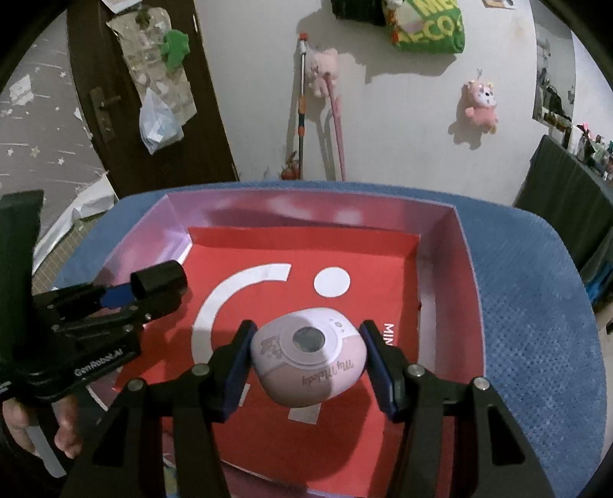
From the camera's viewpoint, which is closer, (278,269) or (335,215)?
(335,215)

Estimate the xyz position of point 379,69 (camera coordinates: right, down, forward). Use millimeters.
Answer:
(331, -897, 755)

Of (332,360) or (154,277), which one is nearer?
(332,360)

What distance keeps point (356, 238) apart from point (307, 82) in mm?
1065

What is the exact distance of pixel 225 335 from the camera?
0.624 feet

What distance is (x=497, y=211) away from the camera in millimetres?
257

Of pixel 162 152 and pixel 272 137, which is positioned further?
pixel 272 137

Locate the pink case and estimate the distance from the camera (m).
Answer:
(310, 364), 0.086 m

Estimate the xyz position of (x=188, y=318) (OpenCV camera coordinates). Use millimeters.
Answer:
(-116, 52, 205)

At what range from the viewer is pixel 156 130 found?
2.342 feet

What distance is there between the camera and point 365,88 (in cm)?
85.1

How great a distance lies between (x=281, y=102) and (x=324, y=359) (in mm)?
1330

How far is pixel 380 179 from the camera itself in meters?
1.207

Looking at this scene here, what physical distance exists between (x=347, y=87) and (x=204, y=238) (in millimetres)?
1067

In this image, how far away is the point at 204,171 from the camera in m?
1.185

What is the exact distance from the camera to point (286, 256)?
238mm

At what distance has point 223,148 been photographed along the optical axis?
4.245 ft

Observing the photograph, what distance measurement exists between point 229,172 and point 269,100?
22.17 inches
